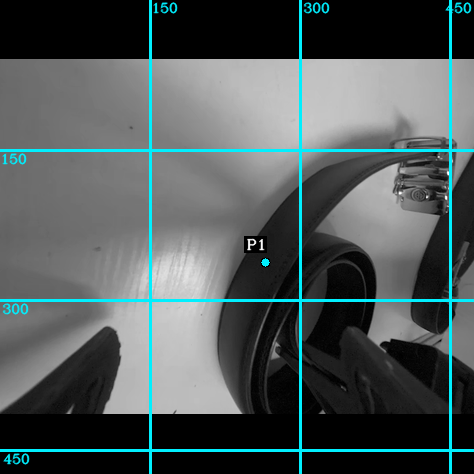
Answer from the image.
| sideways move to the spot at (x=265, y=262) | Right 0.8 in |
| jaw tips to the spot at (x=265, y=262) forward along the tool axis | 1.7 in |
